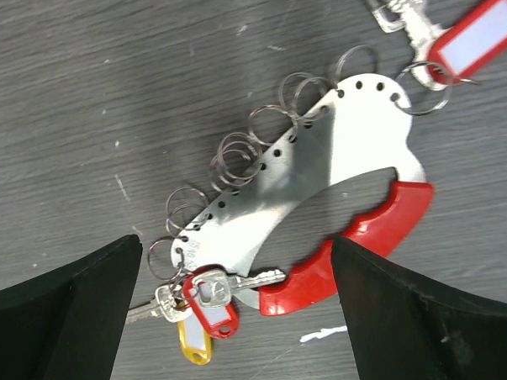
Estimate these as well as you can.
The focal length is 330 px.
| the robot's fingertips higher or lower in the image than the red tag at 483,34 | lower |
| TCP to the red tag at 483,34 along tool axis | 6.1 centimetres |
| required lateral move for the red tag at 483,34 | right |
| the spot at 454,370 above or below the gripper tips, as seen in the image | below |
